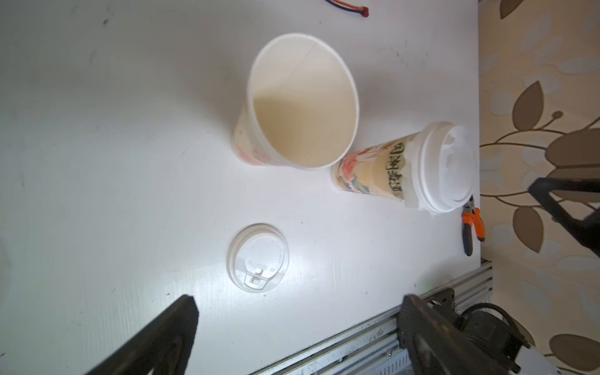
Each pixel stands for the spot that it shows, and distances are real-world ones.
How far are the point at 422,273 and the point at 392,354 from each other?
16.8 centimetres

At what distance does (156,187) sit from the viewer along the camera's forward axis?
0.814 feet

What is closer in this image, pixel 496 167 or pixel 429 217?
pixel 429 217

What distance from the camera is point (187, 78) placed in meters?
0.260

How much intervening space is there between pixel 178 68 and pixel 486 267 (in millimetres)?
849

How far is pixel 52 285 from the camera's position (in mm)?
211

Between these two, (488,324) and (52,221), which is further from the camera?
(488,324)

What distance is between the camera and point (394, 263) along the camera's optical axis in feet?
1.414

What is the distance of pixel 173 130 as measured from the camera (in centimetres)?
25.5

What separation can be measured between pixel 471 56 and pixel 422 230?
457 millimetres

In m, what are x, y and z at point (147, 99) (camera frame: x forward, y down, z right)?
(0.243, -0.095, -0.176)

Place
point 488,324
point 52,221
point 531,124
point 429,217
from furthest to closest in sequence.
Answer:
point 531,124 → point 429,217 → point 488,324 → point 52,221

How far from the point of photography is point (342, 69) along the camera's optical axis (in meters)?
0.159

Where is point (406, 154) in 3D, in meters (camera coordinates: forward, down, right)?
(0.214, -0.031, 0.110)

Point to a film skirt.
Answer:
(410,181)

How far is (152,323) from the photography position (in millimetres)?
75

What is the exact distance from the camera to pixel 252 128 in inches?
5.53

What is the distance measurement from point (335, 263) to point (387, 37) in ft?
1.368
